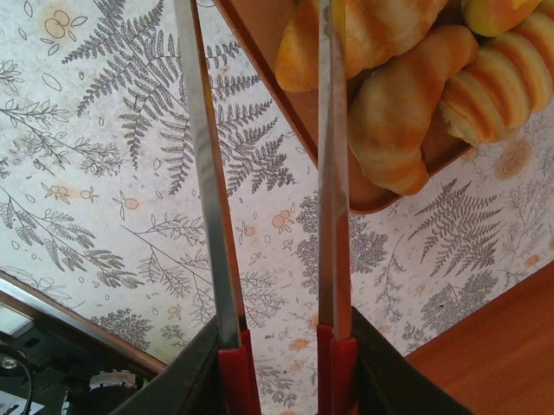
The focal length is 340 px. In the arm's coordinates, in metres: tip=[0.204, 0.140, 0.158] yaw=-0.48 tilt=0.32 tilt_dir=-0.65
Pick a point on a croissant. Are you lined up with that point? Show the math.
Croissant: at (393, 107)
Going straight down, the gripper lands at: (285, 323)
Error right in the image ≈ 0.107 m
Error up in the image ≈ 0.028 m
Image right, in the arm's axes = (cos(yaw), sin(yaw)) = (cos(-0.48), sin(-0.48)) = (0.887, -0.462)
Image up, in the arm's axes = (-sin(yaw), cos(yaw)) = (0.462, 0.887)
Move = error right * image right + error up * image up = 0.107 * (0.887, -0.462) + 0.028 * (0.462, 0.887) = (0.108, -0.025) m
Goal = tip + move = (0.204, 0.140) + (0.108, -0.025) = (0.312, 0.115) m
Length of the move = sqrt(0.108^2 + (-0.025)^2) = 0.111 m
Lined up (within 0.02 m)? 0.111 >= 0.02, so no
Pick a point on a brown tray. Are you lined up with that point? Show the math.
Brown tray: at (256, 22)
Going straight down, the gripper lands at: (285, 323)
Error right in the image ≈ 0.033 m (as if seen from straight overhead; perspective puts the point's pixel left of the landing spot)
Error up in the image ≈ 0.075 m
Image right, in the arm's axes = (cos(yaw), sin(yaw)) = (cos(-0.48), sin(-0.48)) = (0.887, -0.462)
Image up, in the arm's axes = (-sin(yaw), cos(yaw)) = (0.462, 0.887)
Move = error right * image right + error up * image up = 0.033 * (0.887, -0.462) + 0.075 * (0.462, 0.887) = (0.064, 0.051) m
Goal = tip + move = (0.204, 0.140) + (0.064, 0.051) = (0.268, 0.191) m
Length of the move = sqrt(0.064^2 + 0.051^2) = 0.082 m
Lined up (within 0.02 m)? 0.082 >= 0.02, so no
